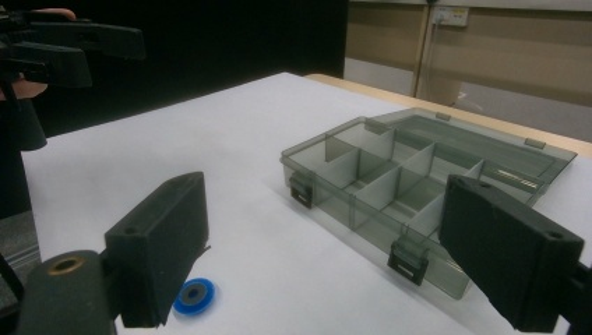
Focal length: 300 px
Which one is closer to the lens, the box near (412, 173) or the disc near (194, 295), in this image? disc
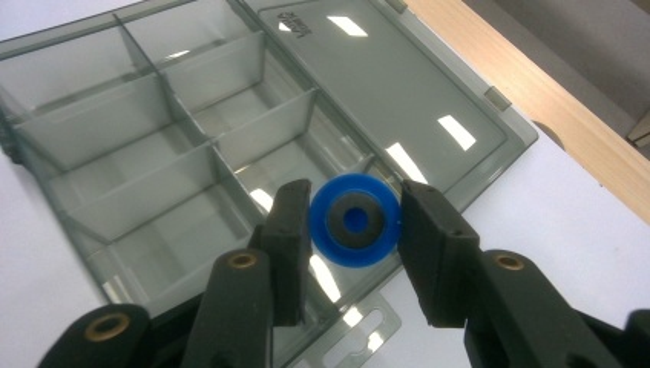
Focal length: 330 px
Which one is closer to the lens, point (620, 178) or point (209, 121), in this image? point (209, 121)
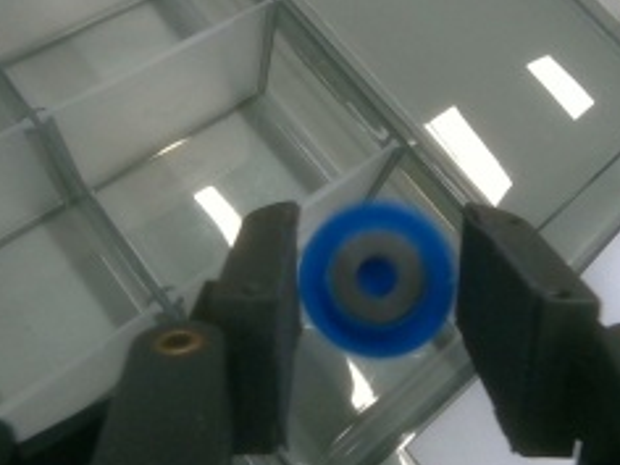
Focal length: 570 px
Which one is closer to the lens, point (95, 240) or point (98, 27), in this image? point (95, 240)
